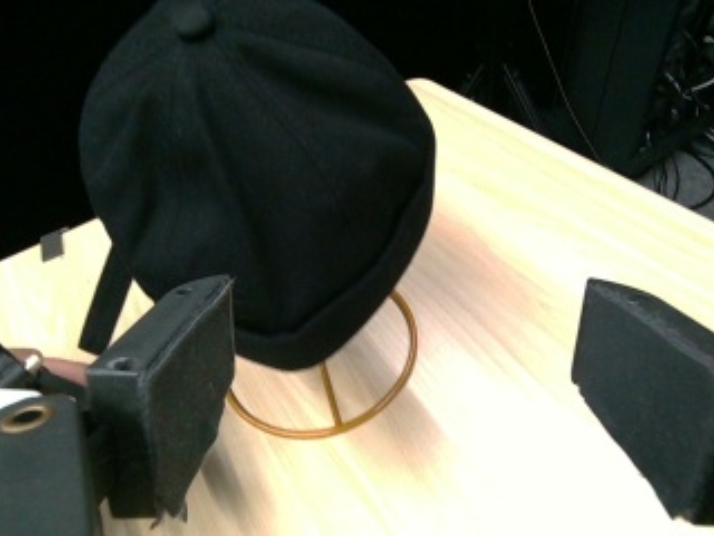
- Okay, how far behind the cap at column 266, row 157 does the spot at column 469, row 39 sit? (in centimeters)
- about 127.3 centimetres
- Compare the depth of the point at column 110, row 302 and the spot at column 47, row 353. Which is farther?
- the spot at column 47, row 353
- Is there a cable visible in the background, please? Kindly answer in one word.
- Yes
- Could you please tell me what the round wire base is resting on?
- On the light wooden table
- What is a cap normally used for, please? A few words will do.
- Wearing on the head
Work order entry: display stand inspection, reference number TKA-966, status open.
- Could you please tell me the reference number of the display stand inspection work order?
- The reference number is TKA-966.
